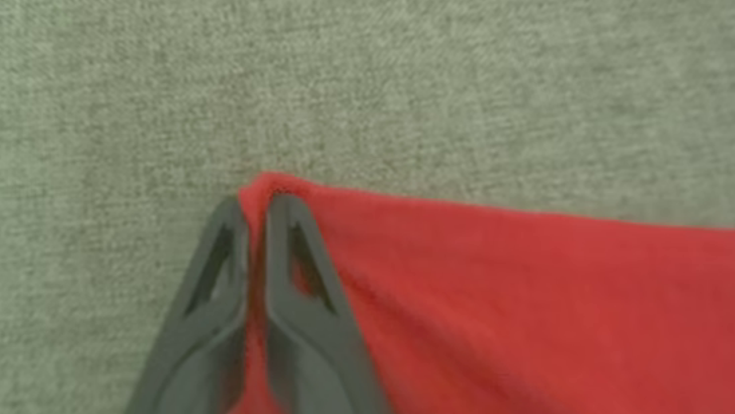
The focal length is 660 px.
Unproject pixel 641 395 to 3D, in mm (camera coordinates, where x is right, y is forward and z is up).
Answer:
(34, 91, -23)

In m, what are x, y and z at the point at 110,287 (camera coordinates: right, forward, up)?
(-0.037, 0.090, -0.012)

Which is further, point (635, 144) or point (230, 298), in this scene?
point (635, 144)

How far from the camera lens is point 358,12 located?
3.97 inches

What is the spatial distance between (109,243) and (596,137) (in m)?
0.072

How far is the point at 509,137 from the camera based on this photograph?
9.9 centimetres

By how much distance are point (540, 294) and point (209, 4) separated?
2.54 inches

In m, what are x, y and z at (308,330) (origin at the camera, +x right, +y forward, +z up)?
(-0.007, 0.076, -0.014)

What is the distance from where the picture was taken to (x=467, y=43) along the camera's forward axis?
10.1 centimetres

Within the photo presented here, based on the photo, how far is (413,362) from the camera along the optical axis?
0.091 metres

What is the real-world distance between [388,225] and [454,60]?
2.7 centimetres

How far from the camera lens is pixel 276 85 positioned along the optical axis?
9.8 centimetres

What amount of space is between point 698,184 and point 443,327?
41 mm

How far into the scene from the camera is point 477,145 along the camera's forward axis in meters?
0.098

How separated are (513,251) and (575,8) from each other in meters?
0.039

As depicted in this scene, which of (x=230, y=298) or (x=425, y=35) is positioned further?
(x=425, y=35)

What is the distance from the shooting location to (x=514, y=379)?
3.56 inches

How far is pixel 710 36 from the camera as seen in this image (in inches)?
4.12

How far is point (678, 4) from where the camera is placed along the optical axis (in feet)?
0.346

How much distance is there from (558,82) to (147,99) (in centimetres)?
6.1
